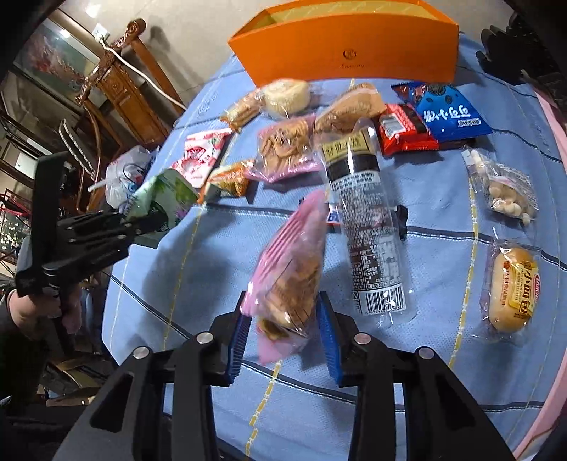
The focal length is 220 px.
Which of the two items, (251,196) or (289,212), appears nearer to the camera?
(289,212)

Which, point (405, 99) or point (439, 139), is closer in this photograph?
point (439, 139)

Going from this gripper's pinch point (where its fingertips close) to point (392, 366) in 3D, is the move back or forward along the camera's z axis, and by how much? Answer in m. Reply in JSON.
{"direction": "back", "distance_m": 0.069}

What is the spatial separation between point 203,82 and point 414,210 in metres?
0.784

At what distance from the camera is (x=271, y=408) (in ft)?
0.550

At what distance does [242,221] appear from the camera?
0.243m

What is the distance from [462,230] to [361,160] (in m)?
0.119

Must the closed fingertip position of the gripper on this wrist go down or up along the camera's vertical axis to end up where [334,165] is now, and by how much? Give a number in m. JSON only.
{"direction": "up", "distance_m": 0.098}

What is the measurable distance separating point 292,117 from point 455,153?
0.670 ft

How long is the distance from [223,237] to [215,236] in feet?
0.042

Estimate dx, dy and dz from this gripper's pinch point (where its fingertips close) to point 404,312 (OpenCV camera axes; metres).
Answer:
(0.099, 0.023, 0.028)

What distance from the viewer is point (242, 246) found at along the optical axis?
233 mm

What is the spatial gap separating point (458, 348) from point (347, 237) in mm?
144

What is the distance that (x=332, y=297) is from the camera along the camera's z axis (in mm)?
185

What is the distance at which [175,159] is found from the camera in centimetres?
33.7

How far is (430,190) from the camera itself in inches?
6.94

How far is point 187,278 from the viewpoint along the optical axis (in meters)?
0.250

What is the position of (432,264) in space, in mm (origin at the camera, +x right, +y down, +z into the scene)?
(129, 20, 160)

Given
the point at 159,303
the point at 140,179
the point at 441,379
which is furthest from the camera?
the point at 140,179

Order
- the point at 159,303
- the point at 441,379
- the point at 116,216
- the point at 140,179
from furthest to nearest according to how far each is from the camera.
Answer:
1. the point at 140,179
2. the point at 159,303
3. the point at 116,216
4. the point at 441,379

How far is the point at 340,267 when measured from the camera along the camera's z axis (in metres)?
0.191

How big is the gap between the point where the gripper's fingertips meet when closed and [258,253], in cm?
10.2

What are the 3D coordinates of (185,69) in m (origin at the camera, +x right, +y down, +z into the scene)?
(-0.343, -0.593, 0.514)

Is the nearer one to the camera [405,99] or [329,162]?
[329,162]

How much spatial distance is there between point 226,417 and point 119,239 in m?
0.212

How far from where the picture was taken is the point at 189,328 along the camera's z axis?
0.228 m

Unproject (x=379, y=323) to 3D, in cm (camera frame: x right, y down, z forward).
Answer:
(8.0, 6.9, 16.4)
